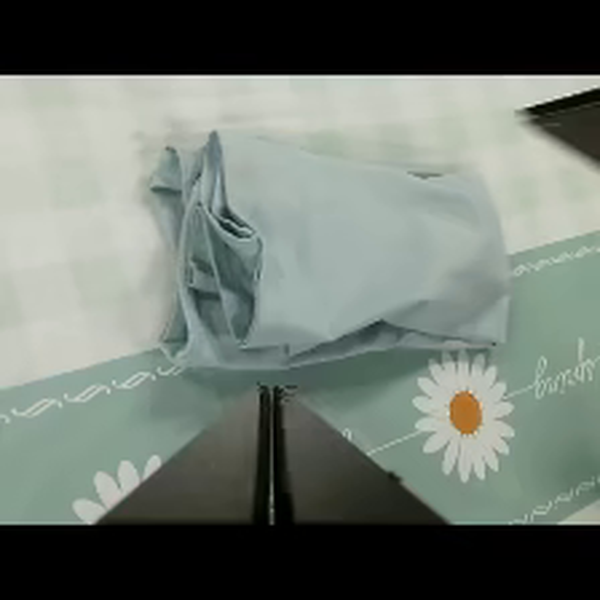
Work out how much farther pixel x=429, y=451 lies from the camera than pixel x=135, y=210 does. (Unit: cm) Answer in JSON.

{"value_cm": 7.6}

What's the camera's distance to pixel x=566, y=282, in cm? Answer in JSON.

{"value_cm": 69.0}

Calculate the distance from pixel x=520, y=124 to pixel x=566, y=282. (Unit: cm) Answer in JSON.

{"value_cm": 17.9}

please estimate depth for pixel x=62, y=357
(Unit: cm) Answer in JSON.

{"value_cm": 44.8}

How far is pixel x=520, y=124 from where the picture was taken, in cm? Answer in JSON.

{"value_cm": 70.2}

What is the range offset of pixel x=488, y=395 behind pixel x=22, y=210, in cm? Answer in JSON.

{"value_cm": 15.7}

